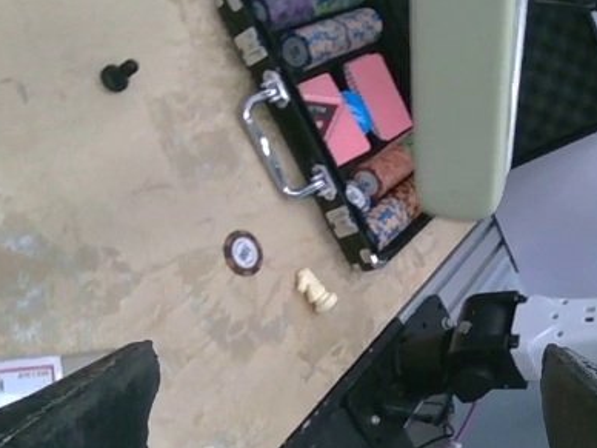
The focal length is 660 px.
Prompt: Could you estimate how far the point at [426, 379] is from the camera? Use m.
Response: 0.633 m.

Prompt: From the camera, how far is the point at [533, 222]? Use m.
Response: 0.856 m.

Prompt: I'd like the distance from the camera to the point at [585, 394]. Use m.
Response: 0.109 m.

